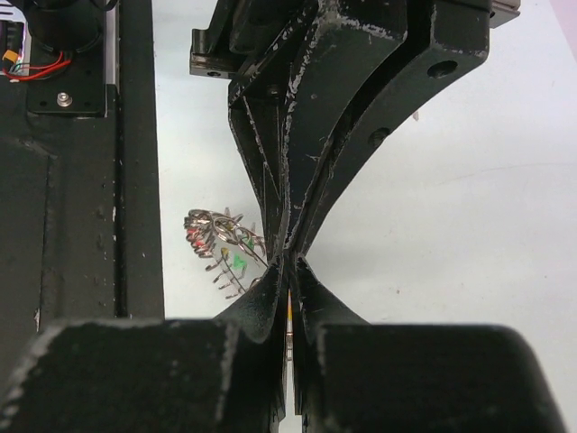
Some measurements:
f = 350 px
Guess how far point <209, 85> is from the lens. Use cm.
42 cm.
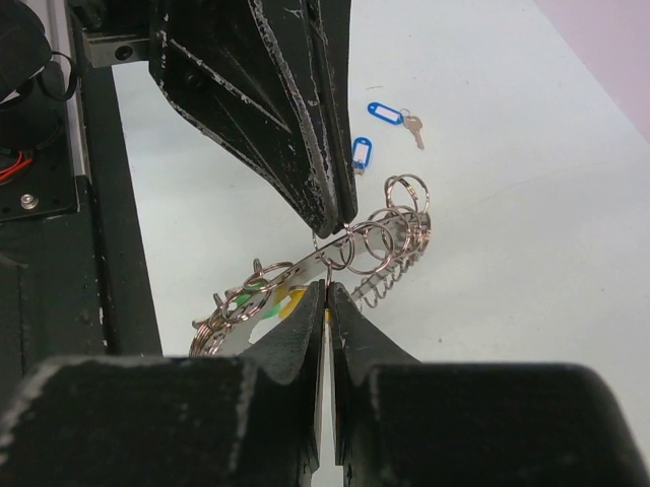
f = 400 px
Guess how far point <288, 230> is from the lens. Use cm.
41 cm.
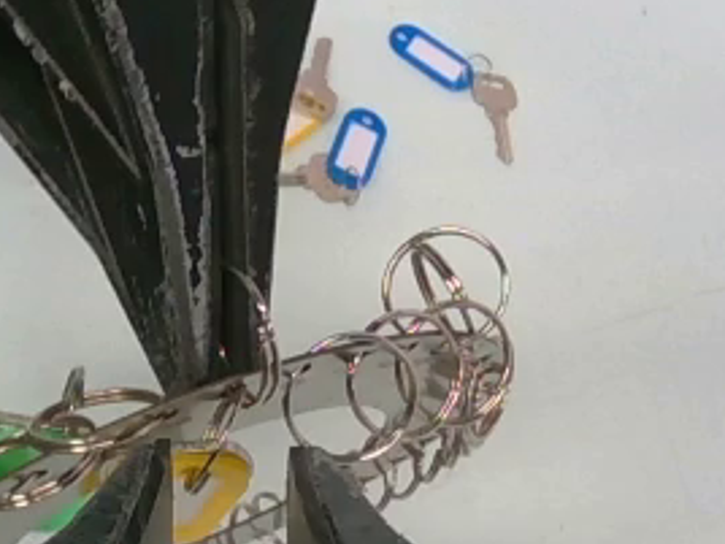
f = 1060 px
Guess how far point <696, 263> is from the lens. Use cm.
56 cm.
